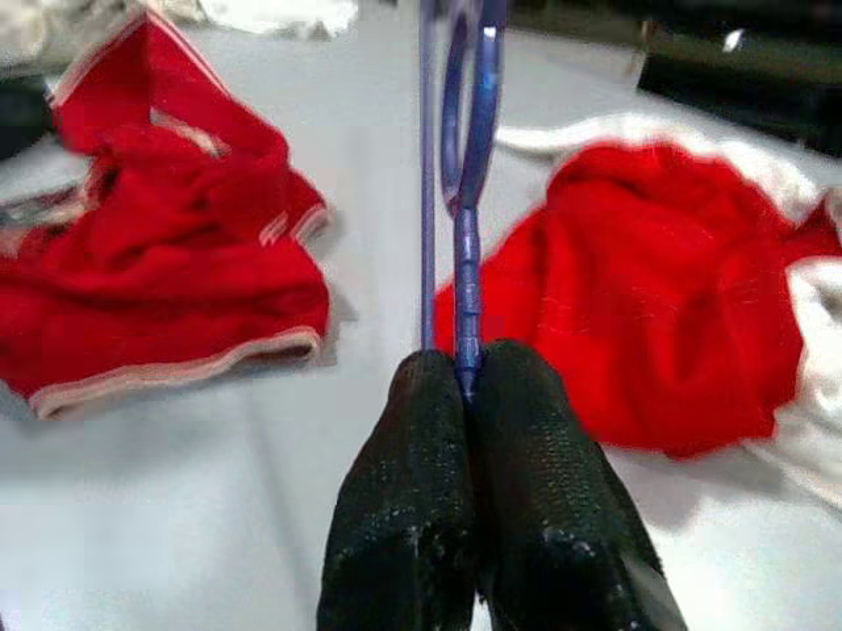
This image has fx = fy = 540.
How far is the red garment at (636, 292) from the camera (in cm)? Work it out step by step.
Physical span ≈ 15.7 cm
Endpoints: (502, 247), (800, 348)
Span in the image = √((800 − 502)² + (348 − 247)²) = 315 px
Depth = focal length × physical span / span in the image = 540 × 15.7 / 315 = 26.9 cm
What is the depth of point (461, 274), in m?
0.104
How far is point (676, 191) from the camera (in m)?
0.345
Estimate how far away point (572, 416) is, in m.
0.072
